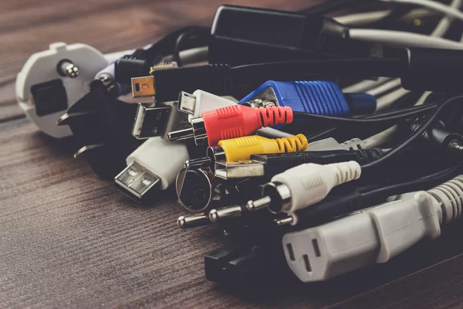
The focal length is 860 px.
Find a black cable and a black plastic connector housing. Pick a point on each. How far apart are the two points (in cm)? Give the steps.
Black cable: pixel (363, 120), depth ≈ 29.1 cm
Black plastic connector housing: pixel (280, 38), depth ≈ 32.9 cm
Gap across the image ≈ 4.2 cm
Depth gap = 32.9 - 29.1 = 3.8 cm
Distance = √(gap across the image² + depth gap²) = √(4.2² + 3.8²) = 5.7 cm
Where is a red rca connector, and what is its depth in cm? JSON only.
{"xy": [232, 123], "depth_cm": 27.3}
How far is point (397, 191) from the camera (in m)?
0.27
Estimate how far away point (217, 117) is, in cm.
27.2
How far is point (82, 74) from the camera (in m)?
0.35
